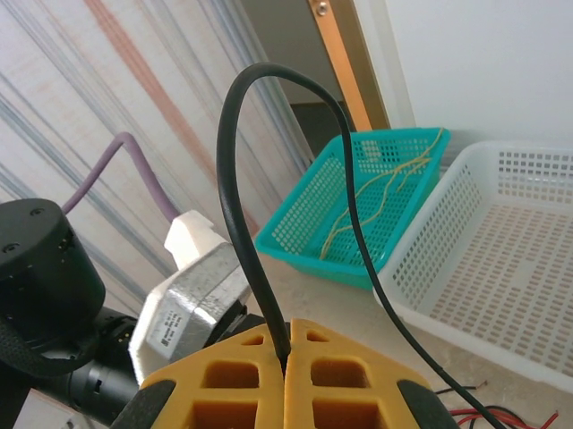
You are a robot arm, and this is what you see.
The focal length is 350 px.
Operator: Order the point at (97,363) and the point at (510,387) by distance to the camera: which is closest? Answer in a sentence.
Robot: Comparing the point at (97,363) with the point at (510,387), the nearer to the camera is the point at (97,363).
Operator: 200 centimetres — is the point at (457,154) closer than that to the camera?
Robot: Yep.
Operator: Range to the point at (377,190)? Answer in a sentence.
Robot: The camera sees the point at (377,190) at a depth of 76.1 centimetres.
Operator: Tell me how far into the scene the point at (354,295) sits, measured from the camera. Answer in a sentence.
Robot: The distance from the camera to the point at (354,295) is 60.4 centimetres.
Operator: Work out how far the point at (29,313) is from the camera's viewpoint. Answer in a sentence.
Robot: The picture puts the point at (29,313) at a depth of 16.1 centimetres.
